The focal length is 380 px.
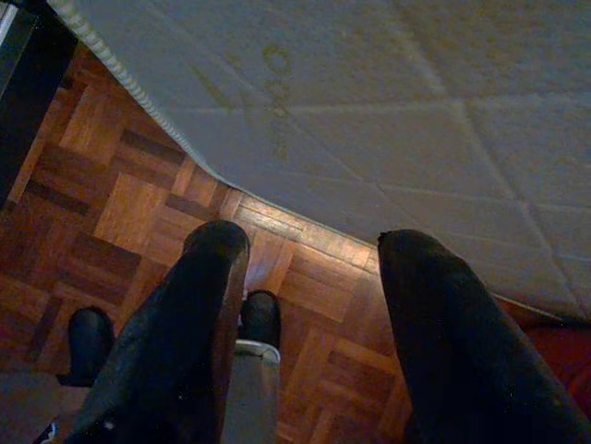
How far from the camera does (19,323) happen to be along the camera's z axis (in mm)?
645

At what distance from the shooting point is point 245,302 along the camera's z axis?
650 mm

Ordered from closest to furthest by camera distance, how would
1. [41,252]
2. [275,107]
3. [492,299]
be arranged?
[492,299] → [275,107] → [41,252]

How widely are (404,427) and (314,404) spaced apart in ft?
0.567

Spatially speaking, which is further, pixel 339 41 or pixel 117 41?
pixel 117 41

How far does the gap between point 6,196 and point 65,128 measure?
0.518 ft

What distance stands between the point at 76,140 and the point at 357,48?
674mm

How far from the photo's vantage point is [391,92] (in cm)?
15.0

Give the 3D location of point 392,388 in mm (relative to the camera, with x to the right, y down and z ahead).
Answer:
(182, 309, 672)

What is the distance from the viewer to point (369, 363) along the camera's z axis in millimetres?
671

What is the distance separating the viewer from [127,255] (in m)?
0.655

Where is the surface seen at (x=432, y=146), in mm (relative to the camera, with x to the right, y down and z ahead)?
(68, -36, 180)

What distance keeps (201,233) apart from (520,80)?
0.357 ft

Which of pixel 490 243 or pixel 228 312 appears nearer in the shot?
pixel 228 312

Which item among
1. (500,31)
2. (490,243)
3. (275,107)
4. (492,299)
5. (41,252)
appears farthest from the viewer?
(41,252)

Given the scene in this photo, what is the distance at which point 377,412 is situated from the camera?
67.1 cm

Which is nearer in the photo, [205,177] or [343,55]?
[343,55]

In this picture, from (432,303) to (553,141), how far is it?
109 millimetres

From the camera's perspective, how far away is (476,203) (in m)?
0.232

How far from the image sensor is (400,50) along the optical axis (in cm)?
12.4

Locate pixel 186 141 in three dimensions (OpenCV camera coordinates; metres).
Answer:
(-0.130, -0.094, 0.449)

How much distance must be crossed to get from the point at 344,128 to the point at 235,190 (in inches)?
19.12

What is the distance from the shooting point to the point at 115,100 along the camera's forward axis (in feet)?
2.181
